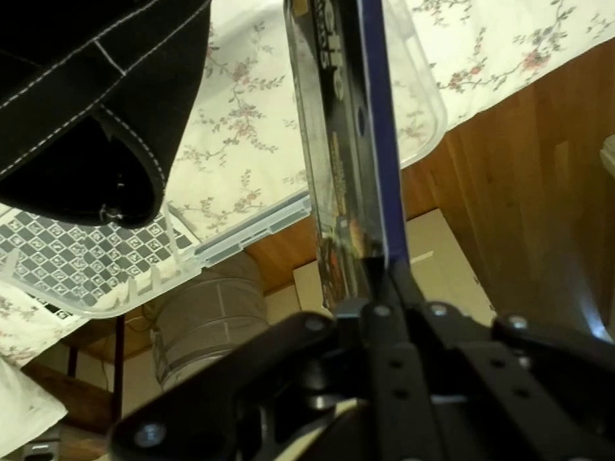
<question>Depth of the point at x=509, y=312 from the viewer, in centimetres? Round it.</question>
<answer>309 cm</answer>
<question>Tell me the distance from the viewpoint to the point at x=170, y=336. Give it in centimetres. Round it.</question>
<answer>180 cm</answer>
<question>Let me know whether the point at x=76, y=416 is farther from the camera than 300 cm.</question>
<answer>no</answer>
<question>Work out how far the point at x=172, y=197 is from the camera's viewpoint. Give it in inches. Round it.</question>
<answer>28 in</answer>
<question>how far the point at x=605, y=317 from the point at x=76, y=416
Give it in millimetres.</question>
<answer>3329 mm</answer>
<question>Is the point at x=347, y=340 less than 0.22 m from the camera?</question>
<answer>yes</answer>
